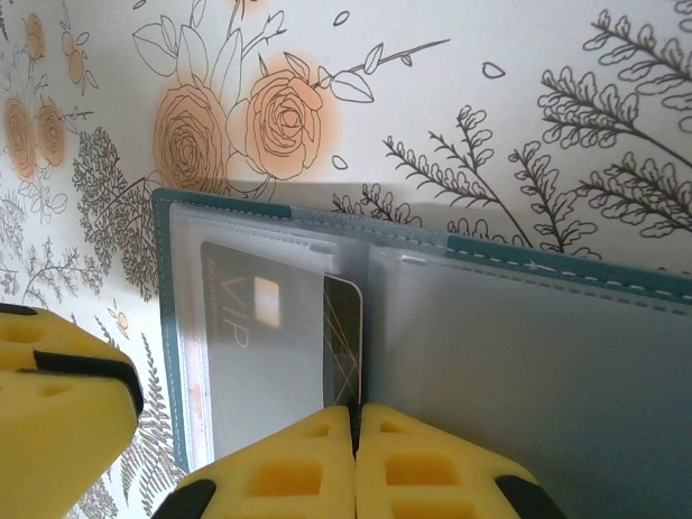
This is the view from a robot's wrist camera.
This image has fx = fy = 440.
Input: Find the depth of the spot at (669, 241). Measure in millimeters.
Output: ~65 mm
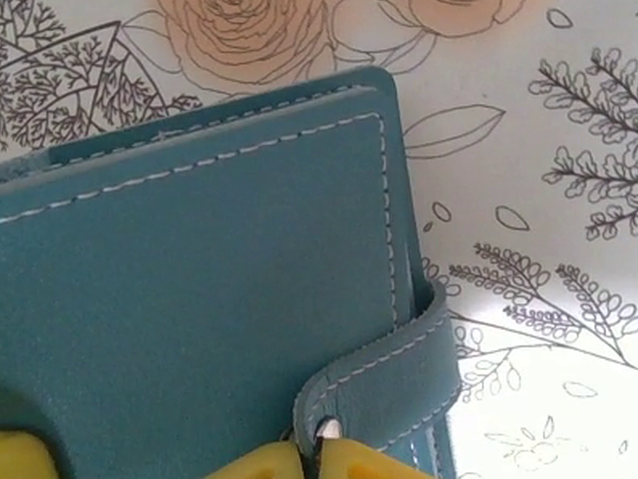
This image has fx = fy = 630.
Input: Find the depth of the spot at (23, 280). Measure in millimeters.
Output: ~73 mm
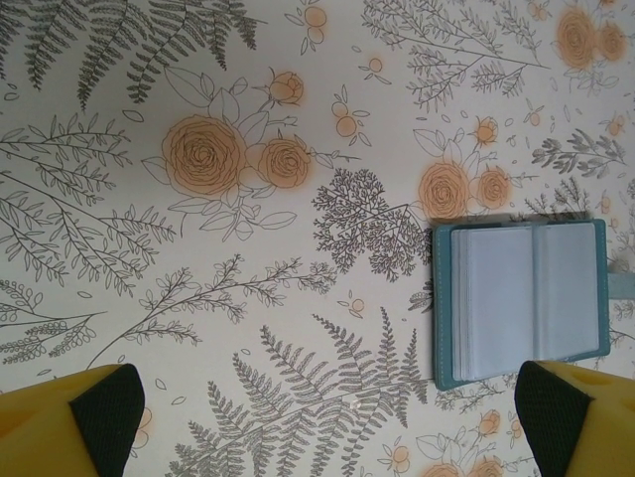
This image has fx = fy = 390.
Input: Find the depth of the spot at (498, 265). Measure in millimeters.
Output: ~251 mm
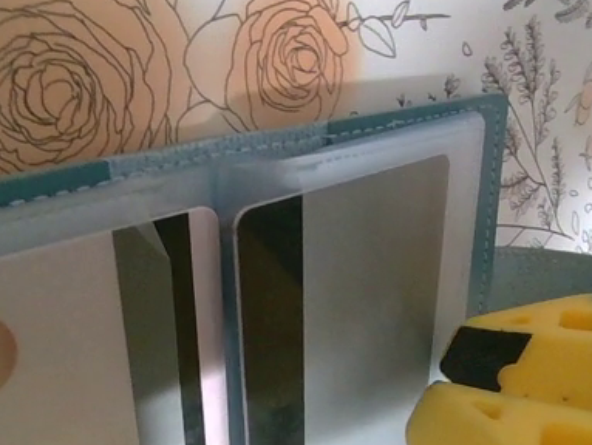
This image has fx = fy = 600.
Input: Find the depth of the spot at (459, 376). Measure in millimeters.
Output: ~140 mm
